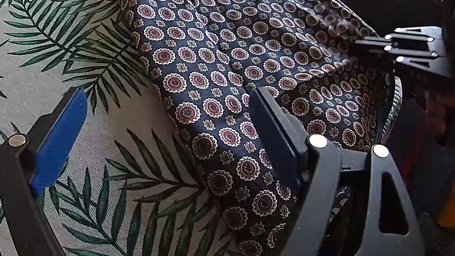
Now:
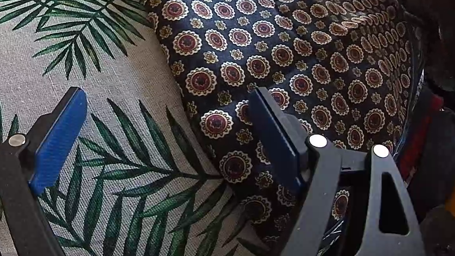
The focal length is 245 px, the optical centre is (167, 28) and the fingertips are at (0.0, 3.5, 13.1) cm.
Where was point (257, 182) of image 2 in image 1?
[236, 195]
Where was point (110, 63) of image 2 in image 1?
[127, 101]
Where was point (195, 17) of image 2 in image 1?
[181, 62]
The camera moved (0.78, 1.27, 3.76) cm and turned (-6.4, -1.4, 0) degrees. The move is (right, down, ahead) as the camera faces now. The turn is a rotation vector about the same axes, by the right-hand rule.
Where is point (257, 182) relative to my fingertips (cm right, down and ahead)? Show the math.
Match in image 1: (236, 195)
Lens distortion: too large to triangulate
Depth by eye ≈ 8.8 cm
Right of the camera ≈ 4.0 cm
Down from the camera ≈ 6.8 cm
From the fingertips = (right, down, depth) - fingertips = (4.0, 6.8, 8.8) - (0.0, 3.5, 13.1) = (4.0, 3.3, -4.3) cm
Between the fingers? no
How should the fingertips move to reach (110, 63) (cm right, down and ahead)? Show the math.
Match in image 1: (127, 101)
Lens distortion: small
Without the rotation = (127, 101) rotated by (6.4, 1.4, 0) degrees = (134, 72)
Parallax in x = 134 - 110 = 24 px
Pixels from centre = 134 - 167 = -33 px
Depth = (focal length · move right - pixels from centre · move ahead) / parallax = (245 · 0.78 - (-33) · 3.76) / 24 = (191.1 - (-124.08)) / 24 = 315.18 / 24 = 13.1 cm
Right of the camera = (x - centre x) · depth / focal length = (110 - 167) · 13.1 / 245 = -3.0 cm
Down from the camera = (y - centre y) · depth / focal length = (63 - 28) · 13.1 / 245 = 1.9 cm
From the fingertips = (right, down, depth) - fingertips = (-3.0, 1.9, 13.1) - (0.0, 3.5, 13.1) = (-3.0, -1.6, 0.0) cm
Between the fingers? maybe
